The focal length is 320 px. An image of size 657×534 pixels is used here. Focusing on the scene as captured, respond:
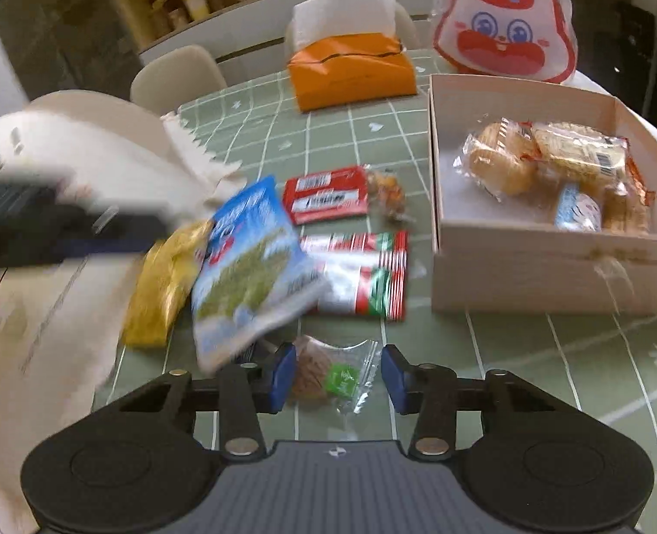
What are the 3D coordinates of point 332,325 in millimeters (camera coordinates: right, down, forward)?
(3, 35, 189)

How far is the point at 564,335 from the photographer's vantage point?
0.14 meters

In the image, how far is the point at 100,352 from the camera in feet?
0.69

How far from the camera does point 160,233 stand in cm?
13.8

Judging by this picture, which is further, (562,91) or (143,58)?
(143,58)

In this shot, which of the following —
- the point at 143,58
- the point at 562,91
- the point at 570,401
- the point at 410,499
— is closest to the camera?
the point at 410,499

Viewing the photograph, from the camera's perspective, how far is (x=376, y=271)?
195 mm

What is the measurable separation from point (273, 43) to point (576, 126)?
1186 millimetres

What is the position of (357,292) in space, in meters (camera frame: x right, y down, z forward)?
(0.017, 0.015, 0.189)

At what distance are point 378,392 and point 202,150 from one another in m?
0.38

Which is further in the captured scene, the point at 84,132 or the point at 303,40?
the point at 303,40

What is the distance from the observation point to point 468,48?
333 millimetres

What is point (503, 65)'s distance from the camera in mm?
324

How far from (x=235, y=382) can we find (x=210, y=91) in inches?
48.18

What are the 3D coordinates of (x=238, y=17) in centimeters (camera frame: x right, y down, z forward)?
(-34.6, -94.5, 91.3)

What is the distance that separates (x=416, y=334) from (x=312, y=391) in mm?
65

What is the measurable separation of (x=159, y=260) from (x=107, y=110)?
1.399 ft

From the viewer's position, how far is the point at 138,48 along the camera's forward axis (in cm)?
97.0

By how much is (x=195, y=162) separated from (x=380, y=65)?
25.7cm

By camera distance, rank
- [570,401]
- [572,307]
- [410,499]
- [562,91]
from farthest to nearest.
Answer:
[562,91] > [572,307] > [570,401] > [410,499]

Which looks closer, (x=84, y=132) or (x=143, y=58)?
(x=84, y=132)

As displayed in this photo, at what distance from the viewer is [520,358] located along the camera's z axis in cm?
14.6

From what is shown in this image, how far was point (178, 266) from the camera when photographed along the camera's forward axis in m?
0.21
